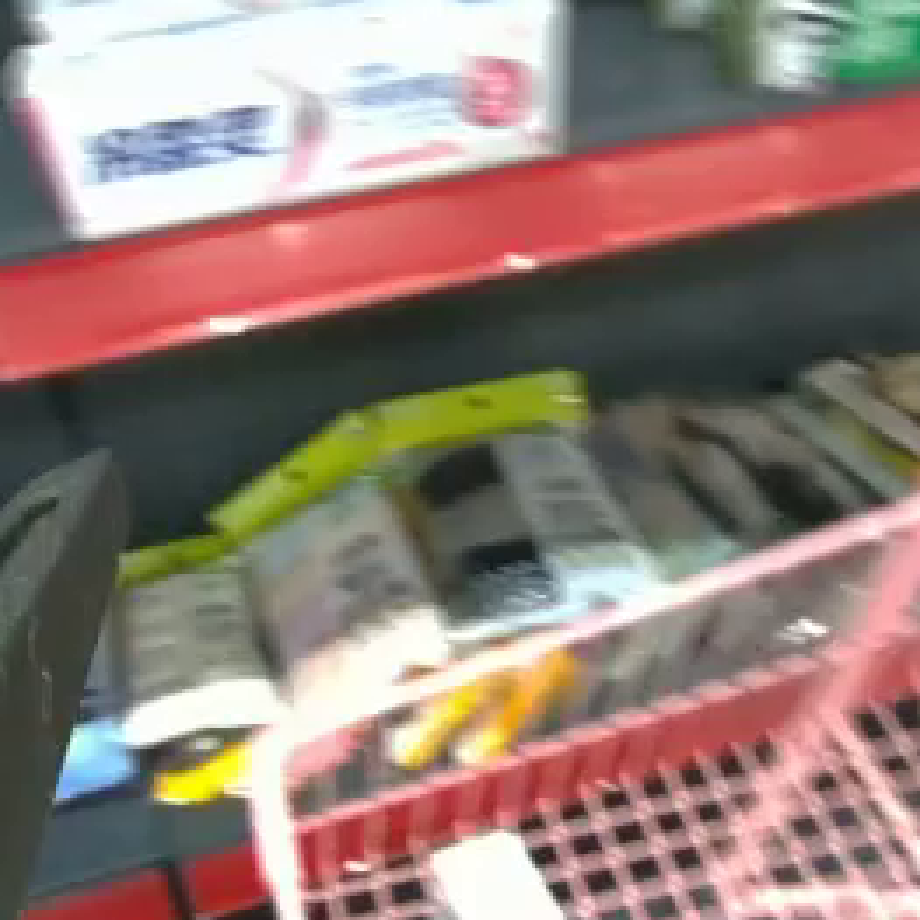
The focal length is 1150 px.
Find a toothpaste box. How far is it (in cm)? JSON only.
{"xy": [379, 89], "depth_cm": 40.8}
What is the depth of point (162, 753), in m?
0.712
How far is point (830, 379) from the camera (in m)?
0.900
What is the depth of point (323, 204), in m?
0.421
